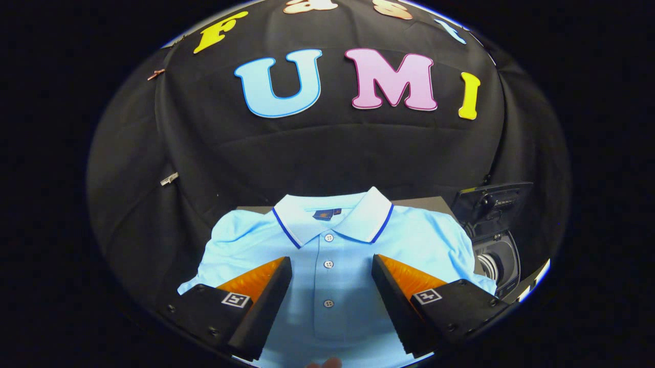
Query: camera to the black wall at (327,148) distance pls
Result: Roughly 67 cm
Query: Give me the range from the camera to the light blue polo shirt at (409,240).
Result: Roughly 17 cm
Query: Is the surface at (413,83) at less than 100 cm from the camera? Yes or no?
Result: Yes
